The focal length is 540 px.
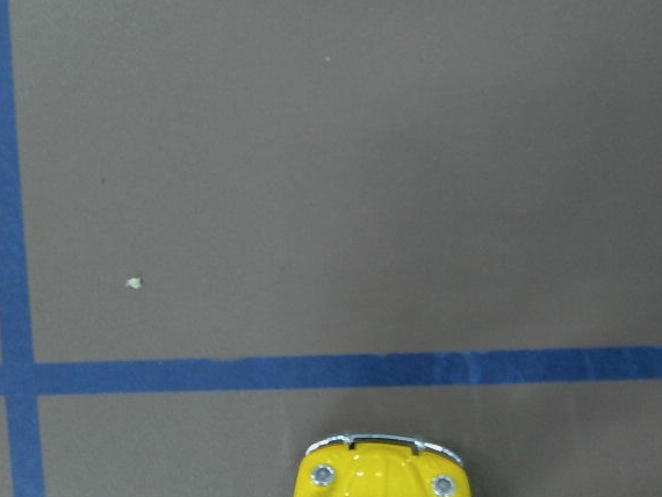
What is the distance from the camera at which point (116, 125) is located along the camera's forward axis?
0.162 meters

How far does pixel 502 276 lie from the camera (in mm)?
160

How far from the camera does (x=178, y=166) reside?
0.162m

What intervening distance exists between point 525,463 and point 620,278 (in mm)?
63

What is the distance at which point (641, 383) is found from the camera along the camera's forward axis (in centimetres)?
15.9

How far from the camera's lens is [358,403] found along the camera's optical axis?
0.163 metres

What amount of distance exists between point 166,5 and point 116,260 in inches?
3.05

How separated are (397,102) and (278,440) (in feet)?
0.354

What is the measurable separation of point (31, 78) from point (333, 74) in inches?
3.56

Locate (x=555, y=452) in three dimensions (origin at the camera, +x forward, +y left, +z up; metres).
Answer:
(0.161, -0.068, -0.062)

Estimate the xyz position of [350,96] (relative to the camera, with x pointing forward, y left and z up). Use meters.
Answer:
(0.159, -0.006, 0.045)

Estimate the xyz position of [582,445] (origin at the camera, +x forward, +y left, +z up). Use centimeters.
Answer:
(16.1, -7.6, -5.9)

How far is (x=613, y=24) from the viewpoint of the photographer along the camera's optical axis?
0.154 metres

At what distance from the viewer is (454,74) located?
15.7cm

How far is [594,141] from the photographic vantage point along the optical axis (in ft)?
0.513

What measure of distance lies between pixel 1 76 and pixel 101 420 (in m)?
0.109

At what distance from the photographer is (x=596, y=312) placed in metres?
0.159

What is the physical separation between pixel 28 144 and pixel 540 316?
0.162 m
